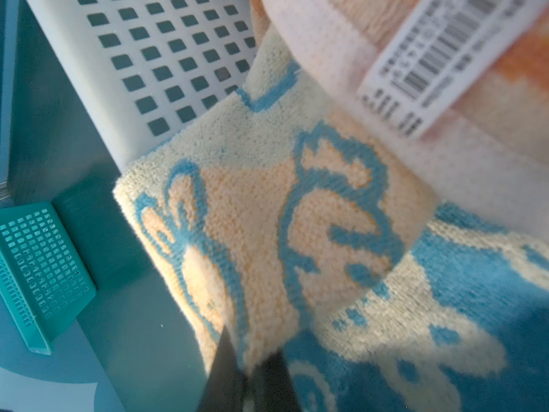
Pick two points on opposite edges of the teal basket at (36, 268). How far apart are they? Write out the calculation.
Real size ≈ 22.1 cm
Opposite edges: (4, 208), (67, 328)
Apparent size = √((67 - 4)² + (328 - 208)²) = 136 px
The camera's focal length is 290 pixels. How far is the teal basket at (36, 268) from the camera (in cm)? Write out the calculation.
Distance = focal length × real size / apparent size = 290 × 22.1 / 136 = 47.1 cm
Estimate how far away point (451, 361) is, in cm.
9.3
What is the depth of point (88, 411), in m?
0.759
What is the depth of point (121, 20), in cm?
13.1
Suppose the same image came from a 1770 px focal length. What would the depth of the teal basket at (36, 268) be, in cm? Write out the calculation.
Distance = focal length × real size / apparent size = 1770 × 22.1 / 136 = 287.6 cm
